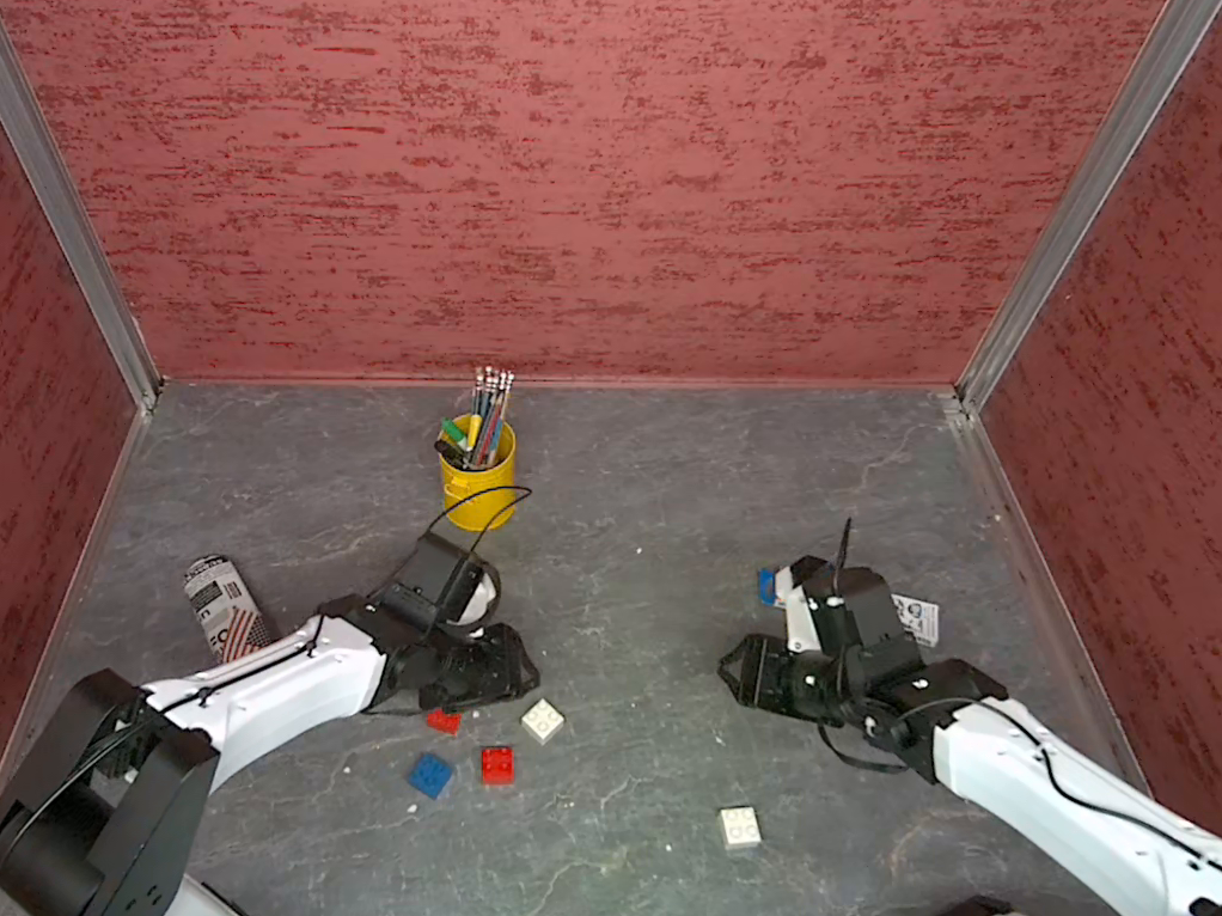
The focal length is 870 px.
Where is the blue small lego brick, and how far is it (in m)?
(429, 774), 0.873 m
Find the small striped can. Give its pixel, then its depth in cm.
(228, 614), 96.2 cm
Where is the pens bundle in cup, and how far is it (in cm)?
(471, 443), 101.8 cm
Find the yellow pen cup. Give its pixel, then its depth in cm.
(480, 501), 102.1 cm
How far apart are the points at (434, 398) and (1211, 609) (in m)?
0.917
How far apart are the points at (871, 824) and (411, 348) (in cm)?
81.2
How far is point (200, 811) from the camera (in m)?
0.468
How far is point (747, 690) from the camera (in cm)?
77.4
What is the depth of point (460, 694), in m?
0.787
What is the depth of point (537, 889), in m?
0.817
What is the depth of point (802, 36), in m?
0.881
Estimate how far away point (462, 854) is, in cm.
84.0
